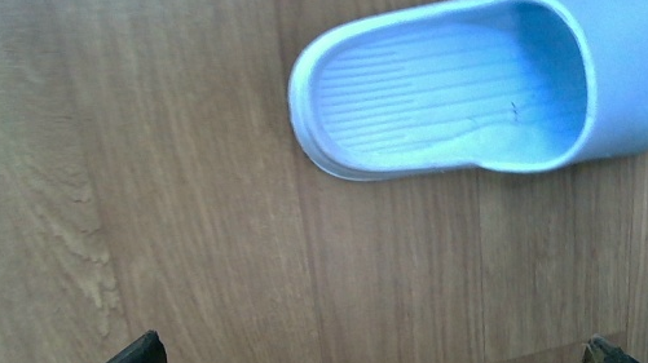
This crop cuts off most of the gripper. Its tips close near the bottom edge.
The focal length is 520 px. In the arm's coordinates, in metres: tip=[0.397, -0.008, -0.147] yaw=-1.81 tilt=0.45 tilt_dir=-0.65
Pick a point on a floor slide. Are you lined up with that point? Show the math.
Floor slide: pixel (506, 72)
Going straight down, the gripper lands at: (268, 240)
Error right in the picture ≈ 0.125 m
Error up in the picture ≈ 0.096 m
Picture right, in the arm's axes = (cos(yaw), sin(yaw)) = (cos(-1.81), sin(-1.81)) = (-0.237, -0.972)
Picture up, in the arm's axes = (-sin(yaw), cos(yaw)) = (0.972, -0.237)
Move = error right × picture right + error up × picture up = 0.125 × (-0.237, -0.972) + 0.096 × (0.972, -0.237) = (0.064, -0.144) m
New position = tip + move = (0.397, -0.008) + (0.064, -0.144) = (0.461, -0.152) m
Length of the move = √(0.064² + (-0.144)²) = 0.158 m
Lined up (within 0.02 m)? 0.158 ≥ 0.02, so no
